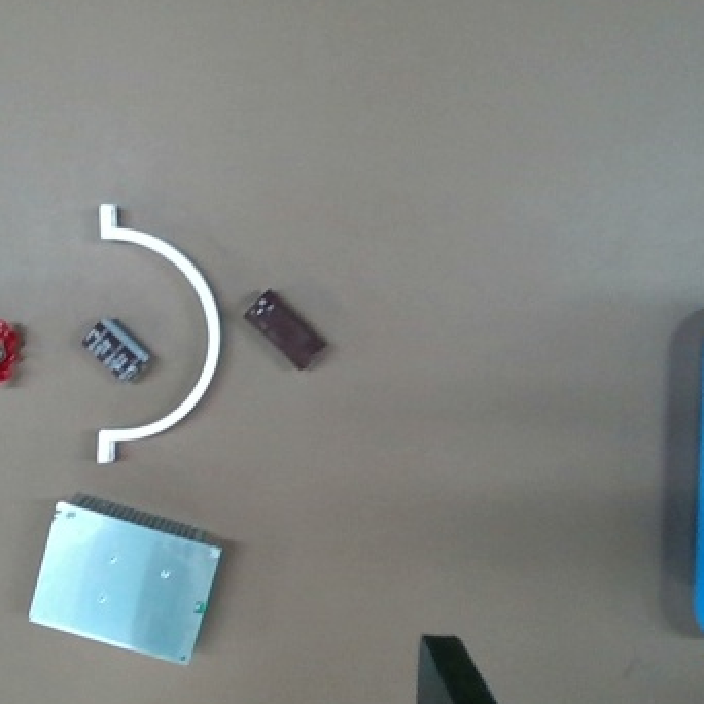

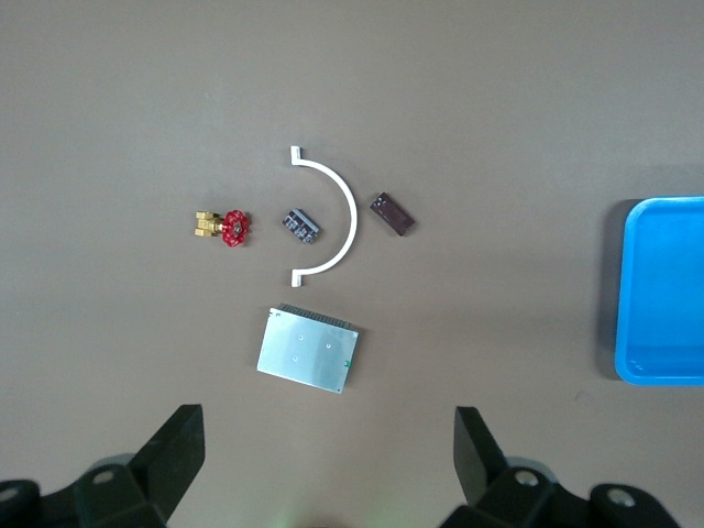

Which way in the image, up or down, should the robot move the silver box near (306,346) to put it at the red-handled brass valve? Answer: up
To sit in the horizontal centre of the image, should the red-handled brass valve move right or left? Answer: right
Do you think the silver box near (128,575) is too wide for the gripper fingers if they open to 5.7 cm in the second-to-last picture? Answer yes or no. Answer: Yes.
